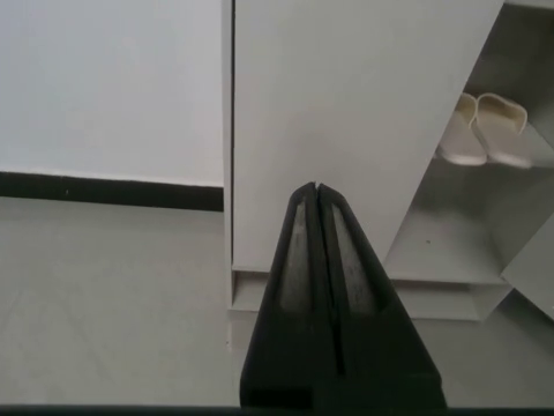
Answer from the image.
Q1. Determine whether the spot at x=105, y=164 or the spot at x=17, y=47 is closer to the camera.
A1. the spot at x=17, y=47

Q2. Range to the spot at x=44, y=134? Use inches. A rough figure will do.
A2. 31 inches

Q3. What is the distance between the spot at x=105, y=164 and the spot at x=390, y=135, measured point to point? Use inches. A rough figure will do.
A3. 26 inches

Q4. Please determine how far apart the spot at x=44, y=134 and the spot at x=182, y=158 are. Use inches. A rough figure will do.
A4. 11 inches

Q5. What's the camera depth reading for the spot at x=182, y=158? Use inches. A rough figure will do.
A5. 33 inches

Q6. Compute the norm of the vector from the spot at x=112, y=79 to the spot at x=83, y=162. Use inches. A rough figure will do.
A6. 9 inches

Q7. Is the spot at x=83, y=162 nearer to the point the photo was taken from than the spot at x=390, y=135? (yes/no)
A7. no

